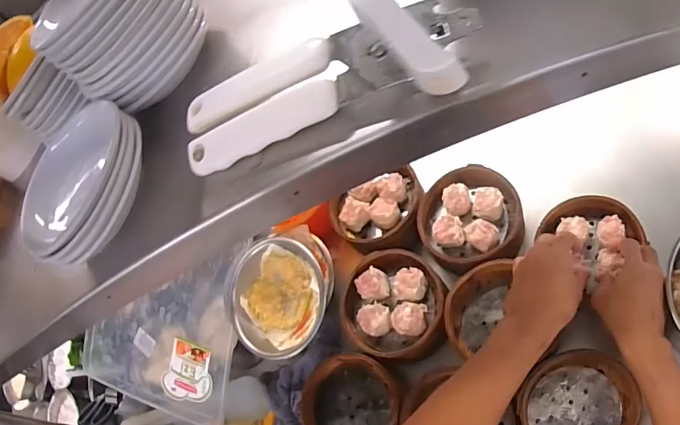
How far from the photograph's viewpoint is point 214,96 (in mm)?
272

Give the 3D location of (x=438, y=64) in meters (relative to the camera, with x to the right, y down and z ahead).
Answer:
(0.038, -0.062, 0.188)

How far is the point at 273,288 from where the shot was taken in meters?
0.664

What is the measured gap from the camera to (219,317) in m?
0.673

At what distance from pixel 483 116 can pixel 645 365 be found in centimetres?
32.6

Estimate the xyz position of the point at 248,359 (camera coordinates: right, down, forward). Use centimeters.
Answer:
(-15.4, 22.1, 71.0)

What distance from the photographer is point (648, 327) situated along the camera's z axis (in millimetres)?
387

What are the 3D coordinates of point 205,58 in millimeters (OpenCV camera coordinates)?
(-113, -118, 349)

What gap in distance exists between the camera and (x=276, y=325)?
648 millimetres

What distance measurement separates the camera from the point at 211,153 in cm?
26.7

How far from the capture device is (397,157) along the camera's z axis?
26.1 centimetres

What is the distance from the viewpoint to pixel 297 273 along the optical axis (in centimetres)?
65.2

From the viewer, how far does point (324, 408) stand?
662 mm
